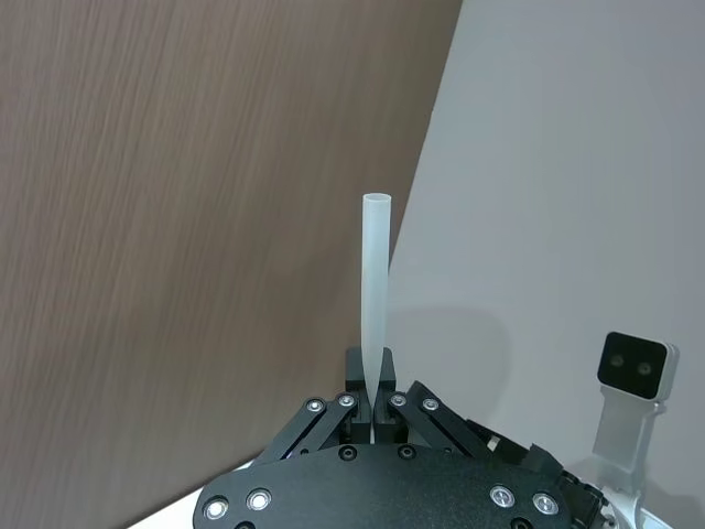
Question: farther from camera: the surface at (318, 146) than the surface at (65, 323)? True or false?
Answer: true

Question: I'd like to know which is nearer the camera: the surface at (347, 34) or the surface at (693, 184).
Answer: surface at (347, 34)

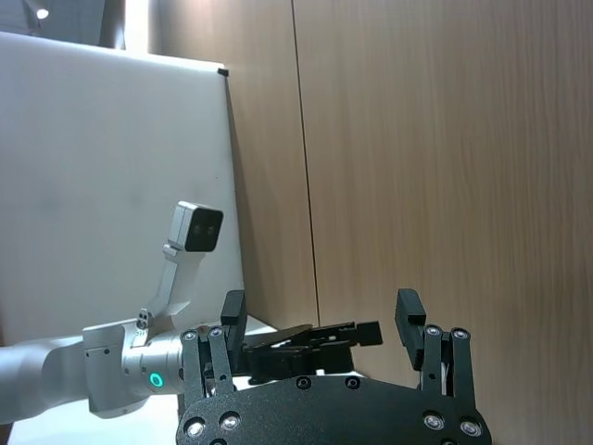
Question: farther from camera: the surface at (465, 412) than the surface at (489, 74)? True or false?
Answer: false

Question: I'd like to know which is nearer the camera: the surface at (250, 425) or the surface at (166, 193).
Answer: surface at (250, 425)

